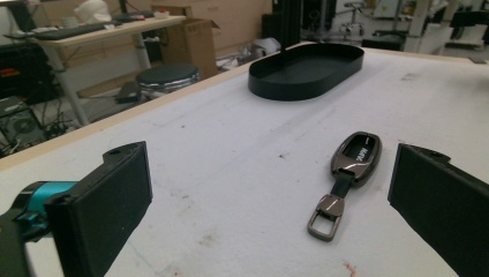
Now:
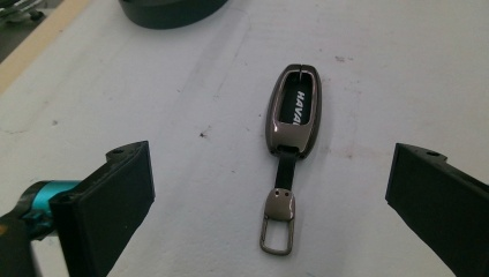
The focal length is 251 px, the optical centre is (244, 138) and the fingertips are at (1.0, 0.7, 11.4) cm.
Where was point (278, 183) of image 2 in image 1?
[333, 191]
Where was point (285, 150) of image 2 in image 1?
[344, 172]
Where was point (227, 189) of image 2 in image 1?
[290, 189]
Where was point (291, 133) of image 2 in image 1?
[351, 163]
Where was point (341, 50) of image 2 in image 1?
[404, 136]
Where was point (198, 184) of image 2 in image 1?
[269, 181]
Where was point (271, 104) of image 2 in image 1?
[339, 147]
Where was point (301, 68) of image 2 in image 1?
[368, 134]
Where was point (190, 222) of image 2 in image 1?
[256, 200]
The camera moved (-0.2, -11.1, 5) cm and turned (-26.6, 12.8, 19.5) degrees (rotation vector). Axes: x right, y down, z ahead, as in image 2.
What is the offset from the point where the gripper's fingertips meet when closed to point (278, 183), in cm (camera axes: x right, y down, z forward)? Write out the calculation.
In image 1: (333, 191)
Lens distortion: small
Corrected for the turn = (333, 191) rotated by (26.6, -12.8, -19.5) degrees = (268, 51)
Shift in y = 51 - 183 = -132 px
Pixels from centre = 51 - 138 = -87 px
Depth = (focal length * move down - pixels from centre * move ahead) / shift = (251 * (-11.1) - (-87) * 5) / (-132) = (-2786.1 - (-435)) / (-132) = -2351.1 / (-132) = 17.8 cm
Right of the camera = (x - centre x) * depth / focal length = (278 - 244) * 17.8 / 251 = 2.4 cm
Down from the camera = (y - centre y) * depth / focal length = (183 - 138) * 17.8 / 251 = 3.2 cm
Offset = (right, down, depth) - fingertips = (2.4, 3.2, 17.8) - (1.0, 0.7, 11.4) = (1.4, 2.5, 6.4) cm
Would the fingertips close on that exact spot? no
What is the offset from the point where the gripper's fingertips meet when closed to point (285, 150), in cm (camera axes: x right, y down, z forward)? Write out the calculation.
In image 1: (344, 172)
Lens distortion: small
Corrected for the turn = (344, 172) rotated by (26.6, -12.8, -19.5) degrees = (274, 28)
Shift in y = 28 - 150 = -122 px
Pixels from centre = 28 - 138 = -110 px
Depth = (focal length * move down - pixels from centre * move ahead) / shift = (251 * (-11.1) - (-110) * 5) / (-122) = (-2786.1 - (-550)) / (-122) = -2236.1 / (-122) = 18.3 cm
Right of the camera = (x - centre x) * depth / focal length = (285 - 244) * 18.3 / 251 = 3.0 cm
Down from the camera = (y - centre y) * depth / focal length = (150 - 138) * 18.3 / 251 = 0.9 cm
Offset = (right, down, depth) - fingertips = (3.0, 0.9, 18.3) - (1.0, 0.7, 11.4) = (2.0, 0.2, 6.9) cm
Would the fingertips close on that exact spot? no
